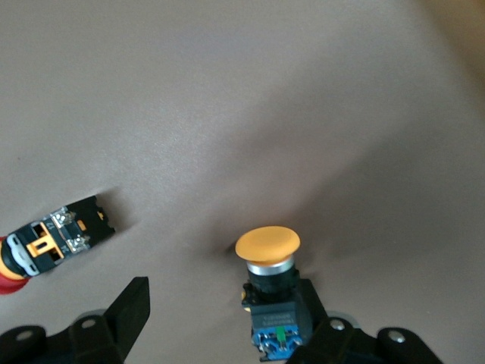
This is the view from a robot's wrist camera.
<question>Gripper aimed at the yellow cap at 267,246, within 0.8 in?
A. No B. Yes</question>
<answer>A.</answer>
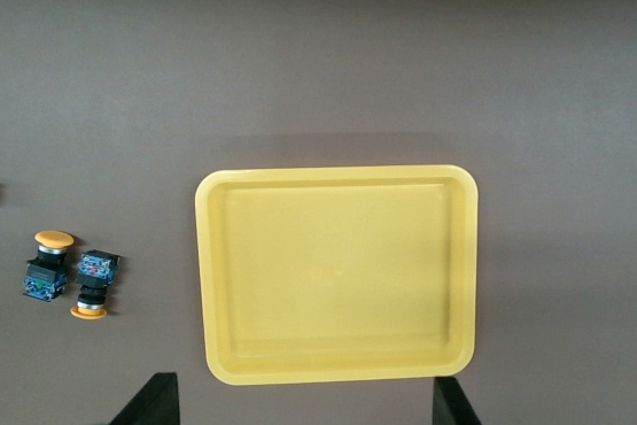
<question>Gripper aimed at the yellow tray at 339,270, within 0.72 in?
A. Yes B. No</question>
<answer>B.</answer>
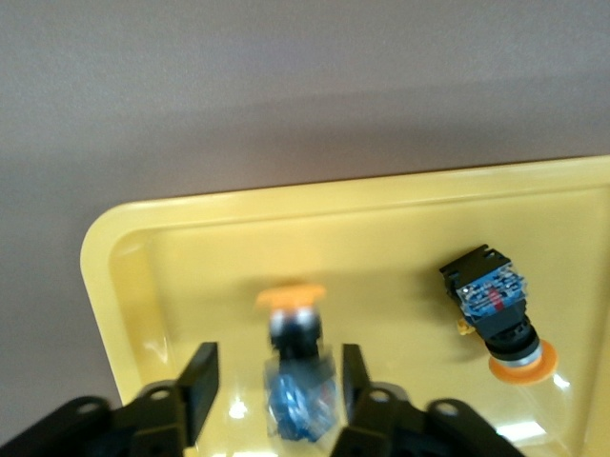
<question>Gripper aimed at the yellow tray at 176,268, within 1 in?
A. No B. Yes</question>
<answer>A.</answer>
